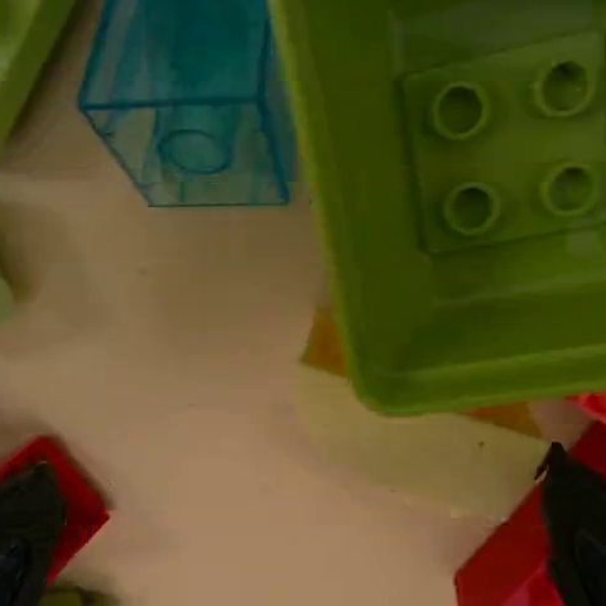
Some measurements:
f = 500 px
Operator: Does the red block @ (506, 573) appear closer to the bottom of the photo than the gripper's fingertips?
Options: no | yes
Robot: yes
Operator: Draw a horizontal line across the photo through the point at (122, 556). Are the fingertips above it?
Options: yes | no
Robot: yes
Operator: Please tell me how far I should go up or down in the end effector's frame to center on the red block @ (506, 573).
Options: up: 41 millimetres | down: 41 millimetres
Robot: down: 41 millimetres
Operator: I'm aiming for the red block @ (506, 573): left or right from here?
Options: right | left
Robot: right
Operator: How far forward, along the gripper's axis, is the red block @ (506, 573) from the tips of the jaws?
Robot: 10 millimetres.
